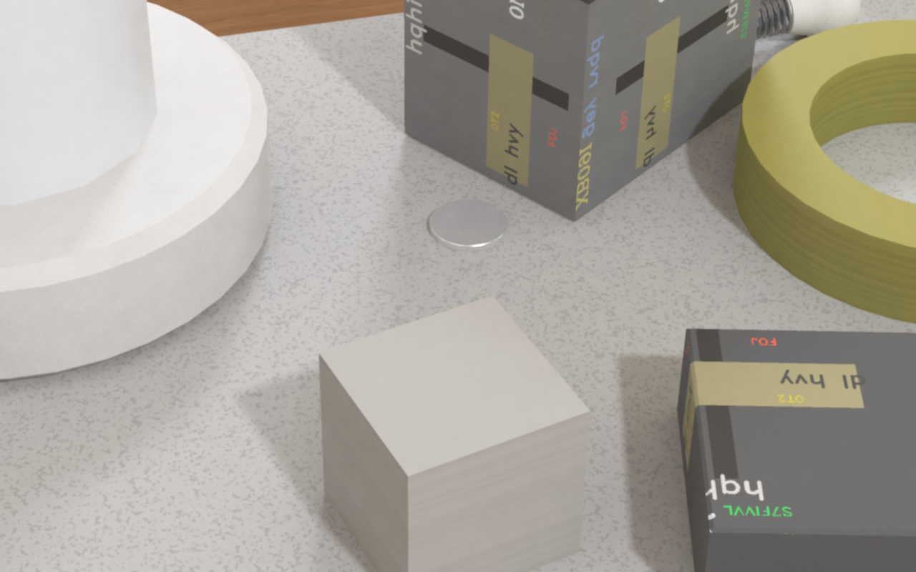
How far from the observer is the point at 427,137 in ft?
1.867

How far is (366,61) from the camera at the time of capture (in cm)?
60.6

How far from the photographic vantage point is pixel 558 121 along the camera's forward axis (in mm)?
528

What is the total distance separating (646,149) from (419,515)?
6.98 inches

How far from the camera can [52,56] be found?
1.541 ft

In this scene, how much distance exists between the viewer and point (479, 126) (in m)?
0.551

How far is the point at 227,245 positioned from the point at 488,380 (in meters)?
0.105

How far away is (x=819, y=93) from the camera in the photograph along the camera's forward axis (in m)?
0.556

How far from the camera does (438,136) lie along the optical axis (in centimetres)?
56.5

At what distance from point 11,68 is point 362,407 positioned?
122 mm

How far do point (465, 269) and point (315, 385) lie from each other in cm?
6.0

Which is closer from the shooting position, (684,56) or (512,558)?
(512,558)

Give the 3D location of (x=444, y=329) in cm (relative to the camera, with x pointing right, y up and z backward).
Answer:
(-0.3, -1.0, -44.1)

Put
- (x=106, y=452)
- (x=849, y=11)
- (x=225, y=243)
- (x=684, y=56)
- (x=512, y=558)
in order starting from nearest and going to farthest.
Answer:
(x=512, y=558) → (x=106, y=452) → (x=225, y=243) → (x=684, y=56) → (x=849, y=11)

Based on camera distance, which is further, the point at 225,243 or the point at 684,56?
the point at 684,56

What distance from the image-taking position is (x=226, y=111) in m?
0.522

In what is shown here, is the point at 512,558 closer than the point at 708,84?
Yes

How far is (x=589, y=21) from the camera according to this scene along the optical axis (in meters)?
0.504

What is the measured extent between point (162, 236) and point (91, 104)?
0.120 ft

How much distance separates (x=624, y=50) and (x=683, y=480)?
0.122 m

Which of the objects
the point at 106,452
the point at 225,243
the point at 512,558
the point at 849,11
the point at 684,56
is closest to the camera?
the point at 512,558

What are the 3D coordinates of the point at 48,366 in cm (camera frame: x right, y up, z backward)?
(-10.0, -2.0, -48.6)

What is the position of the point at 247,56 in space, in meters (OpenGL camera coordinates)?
(-0.064, 0.070, -0.607)
